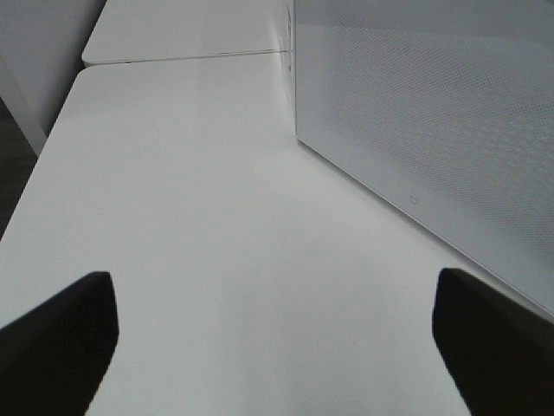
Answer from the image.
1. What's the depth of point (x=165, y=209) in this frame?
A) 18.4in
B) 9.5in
A
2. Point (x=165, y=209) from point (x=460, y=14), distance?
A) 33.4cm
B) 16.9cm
A
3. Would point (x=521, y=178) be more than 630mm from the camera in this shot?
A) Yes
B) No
B
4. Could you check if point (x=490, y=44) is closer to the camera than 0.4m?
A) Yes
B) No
A
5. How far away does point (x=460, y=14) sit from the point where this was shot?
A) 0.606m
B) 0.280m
B
